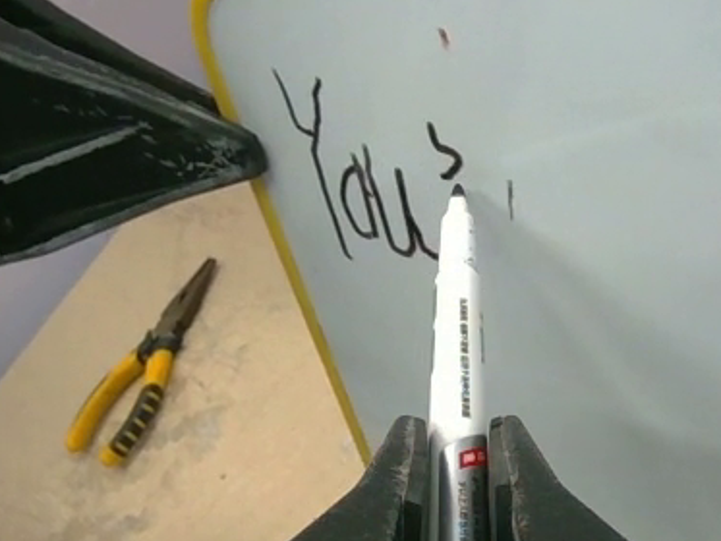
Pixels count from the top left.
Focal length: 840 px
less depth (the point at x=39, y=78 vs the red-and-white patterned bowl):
no red-and-white patterned bowl in this image
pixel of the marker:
x=455, y=306
